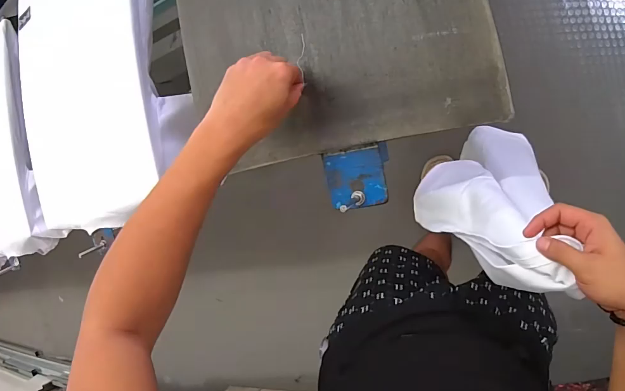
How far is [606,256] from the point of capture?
0.267 m

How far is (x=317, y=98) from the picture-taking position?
464 mm

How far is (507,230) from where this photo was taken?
0.429 metres

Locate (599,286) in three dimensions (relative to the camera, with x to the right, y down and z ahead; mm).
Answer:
(247, 72, 263)

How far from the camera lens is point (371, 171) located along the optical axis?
47.1 centimetres

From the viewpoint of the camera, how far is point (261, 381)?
5.317ft

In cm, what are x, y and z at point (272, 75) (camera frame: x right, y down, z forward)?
(-4.0, -11.9, 37.3)

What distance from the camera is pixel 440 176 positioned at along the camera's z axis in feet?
2.124

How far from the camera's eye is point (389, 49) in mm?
425

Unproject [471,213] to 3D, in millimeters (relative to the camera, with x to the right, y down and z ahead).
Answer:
(228, 23, 531)

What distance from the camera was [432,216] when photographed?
2.091ft

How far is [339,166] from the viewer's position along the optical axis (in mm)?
483
